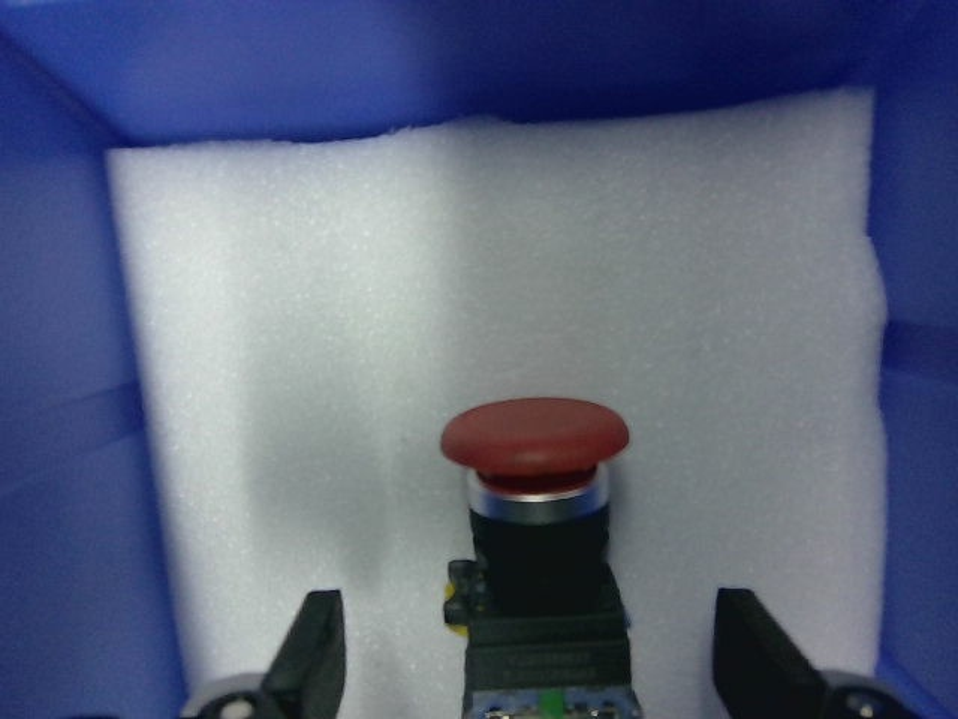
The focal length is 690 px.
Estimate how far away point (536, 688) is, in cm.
13.9
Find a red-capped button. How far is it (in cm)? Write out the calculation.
Location: (550, 438)
Edges: (442, 444), (626, 444)
Size in the image = 626 − 442 = 184 px
True size ≈ 3.6 cm
Depth = focal length × true size / size in the image = 690 × 3.6 / 184 = 13.5 cm
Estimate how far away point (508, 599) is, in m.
0.141
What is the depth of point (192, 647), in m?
0.172
